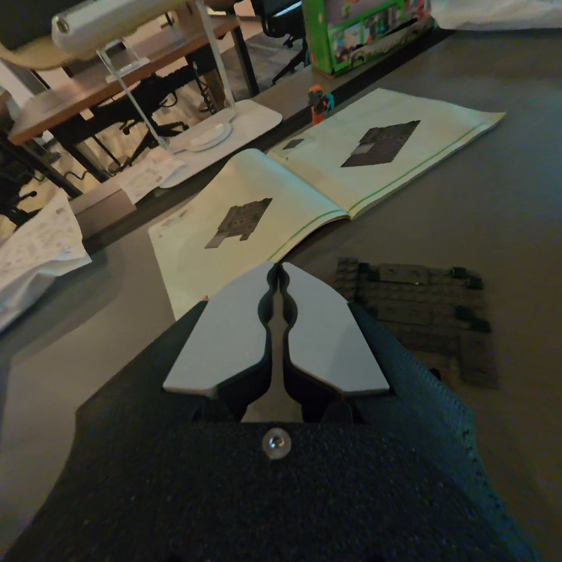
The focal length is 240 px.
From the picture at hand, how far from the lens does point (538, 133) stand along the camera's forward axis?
22.4 cm

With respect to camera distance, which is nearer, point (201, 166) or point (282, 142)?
point (282, 142)

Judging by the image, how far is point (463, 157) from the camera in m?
0.23

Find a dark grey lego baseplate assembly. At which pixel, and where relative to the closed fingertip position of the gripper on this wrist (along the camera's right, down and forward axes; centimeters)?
(426, 310), offset (10.0, 2.9, 1.7)

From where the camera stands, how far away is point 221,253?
0.25 meters

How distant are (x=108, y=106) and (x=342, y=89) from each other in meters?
1.52

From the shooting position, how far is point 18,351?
254 millimetres

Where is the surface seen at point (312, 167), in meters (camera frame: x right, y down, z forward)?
(0.038, -0.136, 0.282)

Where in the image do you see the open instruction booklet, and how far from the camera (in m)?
(273, 194), 0.246 m

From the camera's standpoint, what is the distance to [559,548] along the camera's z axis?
0.10m

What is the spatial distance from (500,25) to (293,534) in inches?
22.21

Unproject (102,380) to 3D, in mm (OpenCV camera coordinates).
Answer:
(-157, 87, 207)

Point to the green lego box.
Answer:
(365, 33)

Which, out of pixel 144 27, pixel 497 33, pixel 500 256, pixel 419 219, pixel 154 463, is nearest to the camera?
pixel 154 463

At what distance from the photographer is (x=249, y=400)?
0.07 metres

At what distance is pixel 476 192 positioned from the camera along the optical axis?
0.680 feet

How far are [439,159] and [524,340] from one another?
0.18 meters

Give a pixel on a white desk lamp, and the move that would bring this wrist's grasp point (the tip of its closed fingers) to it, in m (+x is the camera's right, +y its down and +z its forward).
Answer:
(207, 133), offset (-0.124, -0.241, 0.257)

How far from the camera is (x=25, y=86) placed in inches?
113.12

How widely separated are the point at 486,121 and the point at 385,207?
150 millimetres

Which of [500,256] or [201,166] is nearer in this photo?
[500,256]
